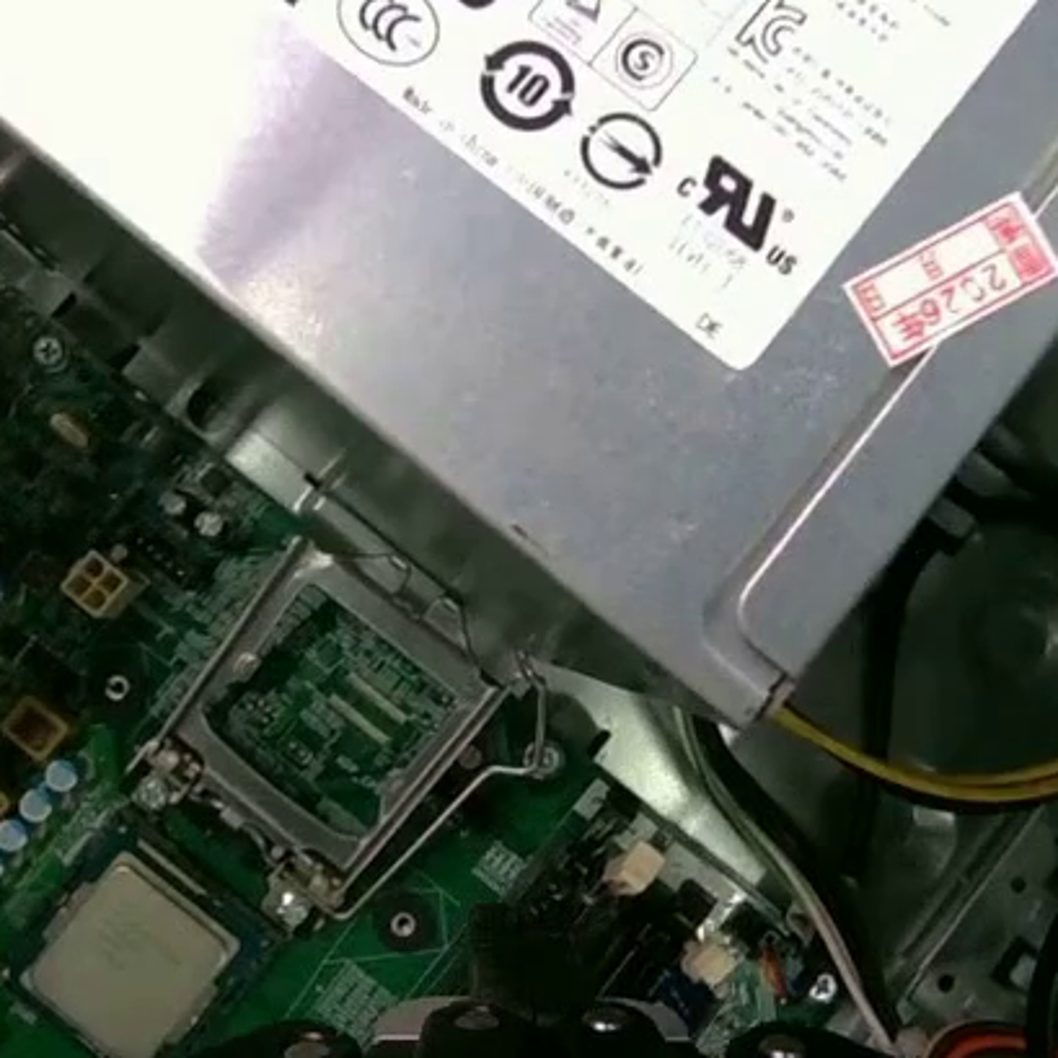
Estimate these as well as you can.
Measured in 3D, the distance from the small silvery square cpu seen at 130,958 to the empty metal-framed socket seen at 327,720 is 2 inches.
